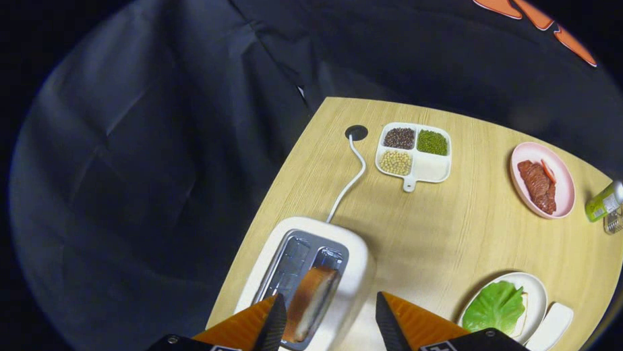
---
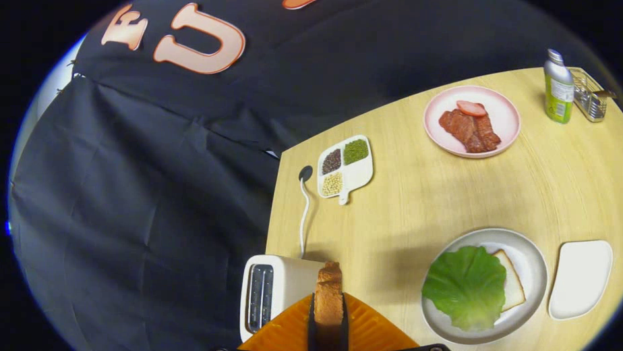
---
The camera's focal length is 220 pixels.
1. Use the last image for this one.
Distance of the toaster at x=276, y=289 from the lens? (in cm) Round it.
Measured from the camera, the toaster at x=276, y=289 is 29 centimeters away.
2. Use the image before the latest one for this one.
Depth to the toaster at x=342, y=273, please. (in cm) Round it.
The toaster at x=342, y=273 lies at roughly 21 centimeters from the camera.
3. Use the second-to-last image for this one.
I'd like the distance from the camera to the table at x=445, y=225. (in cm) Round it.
As far as I can tell, the table at x=445, y=225 is 34 centimeters from the camera.
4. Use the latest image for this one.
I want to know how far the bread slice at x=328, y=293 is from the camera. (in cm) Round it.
Looking through the camera, the bread slice at x=328, y=293 is about 11 centimeters away.
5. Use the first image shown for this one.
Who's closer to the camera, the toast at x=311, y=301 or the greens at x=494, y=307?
Looking at the toast at x=311, y=301 and the greens at x=494, y=307, what sits nearer the lens is the toast.
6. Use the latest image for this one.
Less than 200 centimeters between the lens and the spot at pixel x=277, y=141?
yes
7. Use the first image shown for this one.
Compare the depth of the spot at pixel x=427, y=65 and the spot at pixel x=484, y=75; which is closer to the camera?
Of the spot at pixel x=427, y=65 and the spot at pixel x=484, y=75, the shallower in depth is the spot at pixel x=484, y=75.
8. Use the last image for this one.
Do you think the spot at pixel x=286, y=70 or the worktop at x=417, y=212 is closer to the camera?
Of the spot at pixel x=286, y=70 and the worktop at x=417, y=212, the camera is closer to the worktop at x=417, y=212.
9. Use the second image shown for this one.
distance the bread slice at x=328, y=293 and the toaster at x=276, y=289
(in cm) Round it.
A straight line from the bread slice at x=328, y=293 to the toaster at x=276, y=289 would be 22 centimeters long.
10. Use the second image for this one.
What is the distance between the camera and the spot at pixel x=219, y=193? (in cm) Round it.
Relative to the camera, the spot at pixel x=219, y=193 sits at a depth of 96 centimeters.
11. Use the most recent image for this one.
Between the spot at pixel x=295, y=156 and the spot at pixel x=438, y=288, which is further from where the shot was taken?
Of the spot at pixel x=438, y=288 and the spot at pixel x=295, y=156, the more distant from the viewpoint is the spot at pixel x=295, y=156.
